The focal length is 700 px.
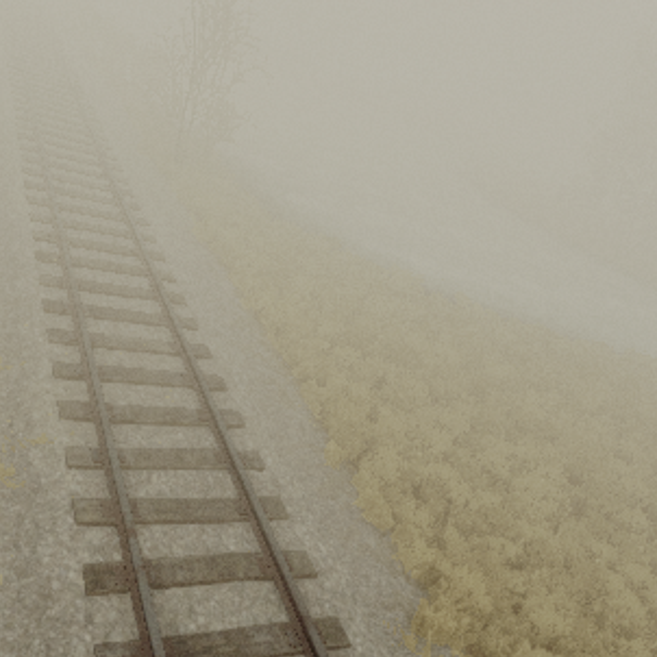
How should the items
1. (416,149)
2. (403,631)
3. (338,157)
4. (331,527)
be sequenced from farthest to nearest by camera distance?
(416,149) → (338,157) → (331,527) → (403,631)

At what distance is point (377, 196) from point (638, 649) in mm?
26309

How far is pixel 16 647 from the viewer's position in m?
6.14

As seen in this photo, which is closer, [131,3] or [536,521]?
[536,521]

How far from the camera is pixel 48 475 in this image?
26.5 feet

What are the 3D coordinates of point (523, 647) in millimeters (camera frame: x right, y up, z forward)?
(2504, -4082, 8371)

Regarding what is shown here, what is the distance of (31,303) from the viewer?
1161cm

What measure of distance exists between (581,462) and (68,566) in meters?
9.96

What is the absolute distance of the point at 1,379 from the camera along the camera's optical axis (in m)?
9.74

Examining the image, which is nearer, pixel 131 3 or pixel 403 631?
pixel 403 631

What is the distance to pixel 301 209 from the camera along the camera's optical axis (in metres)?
25.8

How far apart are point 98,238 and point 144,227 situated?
165cm

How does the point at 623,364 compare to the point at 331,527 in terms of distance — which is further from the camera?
the point at 623,364

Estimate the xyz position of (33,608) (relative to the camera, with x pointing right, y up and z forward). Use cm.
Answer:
(-274, -264, 649)

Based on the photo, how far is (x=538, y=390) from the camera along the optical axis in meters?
17.0

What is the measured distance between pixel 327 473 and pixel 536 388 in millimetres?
8544

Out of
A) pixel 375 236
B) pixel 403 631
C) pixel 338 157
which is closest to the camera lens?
pixel 403 631

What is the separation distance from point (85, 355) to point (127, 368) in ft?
2.00

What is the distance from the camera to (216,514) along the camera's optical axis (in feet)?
27.0

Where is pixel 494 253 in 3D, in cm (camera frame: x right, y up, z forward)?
(745, 319, 3072)

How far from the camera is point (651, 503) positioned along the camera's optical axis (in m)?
12.8
